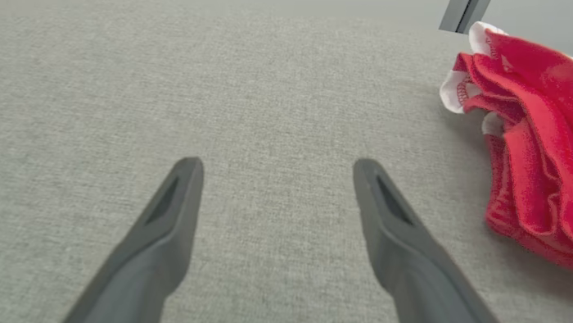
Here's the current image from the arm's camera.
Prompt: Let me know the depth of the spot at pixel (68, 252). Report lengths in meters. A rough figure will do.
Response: 0.16 m.

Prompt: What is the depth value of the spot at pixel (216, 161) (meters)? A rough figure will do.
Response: 0.20 m.

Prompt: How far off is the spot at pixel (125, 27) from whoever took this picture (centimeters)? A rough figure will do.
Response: 29 cm.

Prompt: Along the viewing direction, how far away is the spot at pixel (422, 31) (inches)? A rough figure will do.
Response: 14 in.

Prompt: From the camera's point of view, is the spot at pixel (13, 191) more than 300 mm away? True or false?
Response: False.

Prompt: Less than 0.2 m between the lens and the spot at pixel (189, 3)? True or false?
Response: False.

